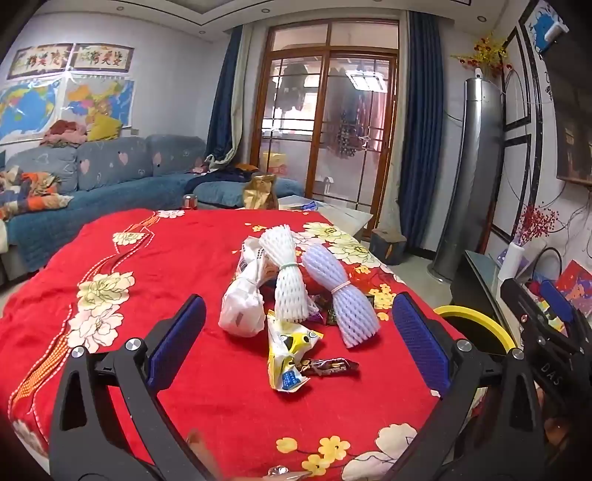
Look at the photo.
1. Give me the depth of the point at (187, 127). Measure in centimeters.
The depth is 283.1 cm.
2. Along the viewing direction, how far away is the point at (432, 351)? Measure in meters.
That's 0.067 m.
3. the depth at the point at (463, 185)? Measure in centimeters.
Roughly 144.7 cm from the viewpoint.
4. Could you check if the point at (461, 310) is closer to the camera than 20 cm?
No.
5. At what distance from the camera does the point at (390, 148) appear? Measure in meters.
Depth: 2.057 m.
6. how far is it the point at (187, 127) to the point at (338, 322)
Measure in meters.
That's roughly 3.490 m.
